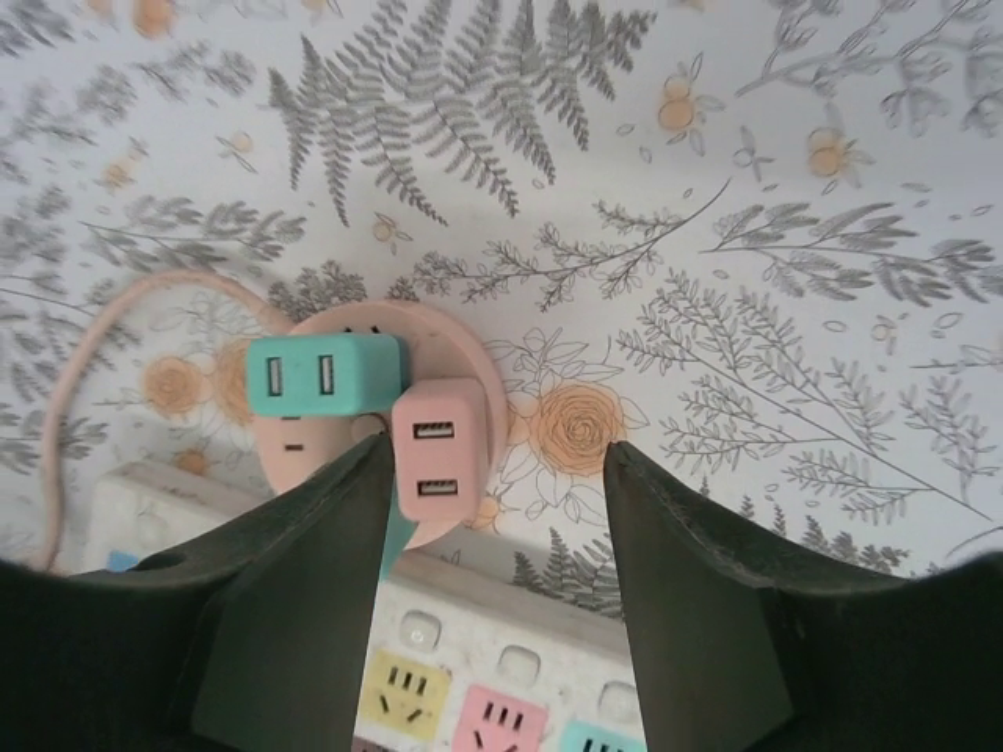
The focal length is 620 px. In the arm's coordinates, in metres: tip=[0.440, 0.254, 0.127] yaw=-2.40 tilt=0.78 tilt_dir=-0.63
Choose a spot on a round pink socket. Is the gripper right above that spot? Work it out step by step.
Round pink socket: at (452, 337)
Spot straight below the gripper: (552, 391)
Gap right in the picture ≈ -0.035 m
Gap up in the picture ≈ 0.024 m
Picture right, in the arm's axes = (cos(yaw), sin(yaw)) = (cos(-2.40), sin(-2.40)) = (-0.737, -0.675)
Picture up, in the arm's axes = (-sin(yaw), cos(yaw)) = (0.675, -0.737)
Move = gap right × picture right + gap up × picture up = -0.035 × (-0.737, -0.675) + 0.024 × (0.675, -0.737) = (0.042, 0.006) m
New position = tip + move = (0.440, 0.254) + (0.042, 0.006) = (0.482, 0.260) m
Distance to move = √(0.042² + 0.006²) = 0.042 m
Lined up (within 0.02 m)? 0.042 ≥ 0.02, so no
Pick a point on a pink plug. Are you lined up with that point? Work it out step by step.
Pink plug: at (436, 455)
Spot straight below the gripper: (552, 391)
Gap right in the picture ≈ -0.026 m
Gap up in the picture ≈ -0.010 m
Picture right, in the arm's axes = (cos(yaw), sin(yaw)) = (cos(-2.40), sin(-2.40)) = (-0.737, -0.675)
Picture up, in the arm's axes = (-sin(yaw), cos(yaw)) = (0.675, -0.737)
Move = gap right × picture right + gap up × picture up = -0.026 × (-0.737, -0.675) + (-0.010) × (0.675, -0.737) = (0.012, 0.025) m
New position = tip + move = (0.440, 0.254) + (0.012, 0.025) = (0.452, 0.279) m
Distance to move = √(0.012² + 0.025²) = 0.028 m
Lined up (within 0.02 m)? 0.028 ≥ 0.02, so no
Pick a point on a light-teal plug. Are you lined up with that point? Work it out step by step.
Light-teal plug: at (322, 376)
Spot straight below the gripper: (552, 391)
Gap right in the picture ≈ -0.063 m
Gap up in the picture ≈ 0.014 m
Picture right, in the arm's axes = (cos(yaw), sin(yaw)) = (cos(-2.40), sin(-2.40)) = (-0.737, -0.675)
Picture up, in the arm's axes = (-sin(yaw), cos(yaw)) = (0.675, -0.737)
Move = gap right × picture right + gap up × picture up = -0.063 × (-0.737, -0.675) + 0.014 × (0.675, -0.737) = (0.056, 0.032) m
New position = tip + move = (0.440, 0.254) + (0.056, 0.032) = (0.496, 0.286) m
Distance to move = √(0.056² + 0.032²) = 0.064 m
Lined up (within 0.02 m)? 0.064 ≥ 0.02, so no
